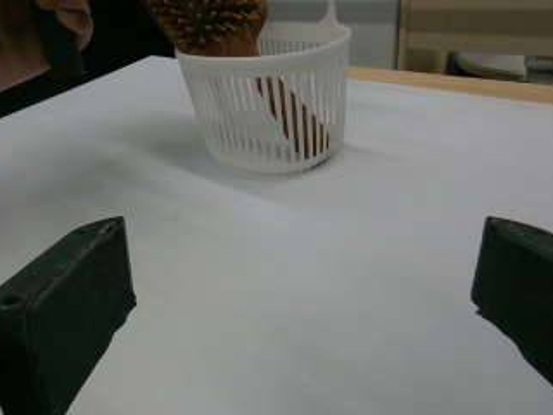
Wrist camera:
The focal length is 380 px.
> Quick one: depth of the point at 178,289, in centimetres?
22.2
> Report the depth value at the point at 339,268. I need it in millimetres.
219
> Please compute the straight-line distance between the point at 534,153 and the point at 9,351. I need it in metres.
0.335
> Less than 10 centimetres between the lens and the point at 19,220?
no
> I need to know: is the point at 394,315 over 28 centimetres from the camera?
no
